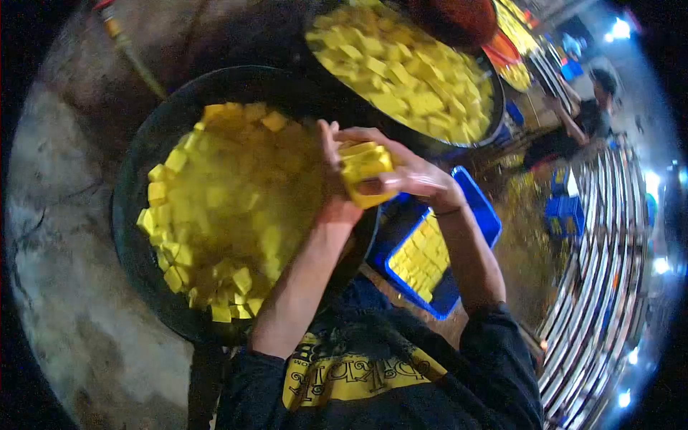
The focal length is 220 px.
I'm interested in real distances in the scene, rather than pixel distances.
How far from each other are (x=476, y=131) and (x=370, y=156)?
36.1 cm

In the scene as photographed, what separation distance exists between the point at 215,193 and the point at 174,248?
0.175m

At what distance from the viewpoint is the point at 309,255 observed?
0.884 ft

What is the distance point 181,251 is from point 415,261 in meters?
0.774

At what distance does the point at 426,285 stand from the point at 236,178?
2.511 feet

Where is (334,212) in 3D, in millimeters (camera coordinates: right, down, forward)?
(-11, -6, 271)

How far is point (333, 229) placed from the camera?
0.277 meters

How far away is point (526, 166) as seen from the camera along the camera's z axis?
1.734 metres

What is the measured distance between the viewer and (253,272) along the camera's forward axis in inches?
18.16

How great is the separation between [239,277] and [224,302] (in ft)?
0.258

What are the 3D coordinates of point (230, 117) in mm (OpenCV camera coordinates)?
(-285, -251, 467)

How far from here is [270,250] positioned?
0.477 meters

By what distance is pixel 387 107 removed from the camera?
1.311ft

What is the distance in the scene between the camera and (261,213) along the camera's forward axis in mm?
493

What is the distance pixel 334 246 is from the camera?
0.285 meters

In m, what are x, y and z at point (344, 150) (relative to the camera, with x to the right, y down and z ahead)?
(0.002, -0.082, 0.263)

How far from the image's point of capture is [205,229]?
45.6 cm
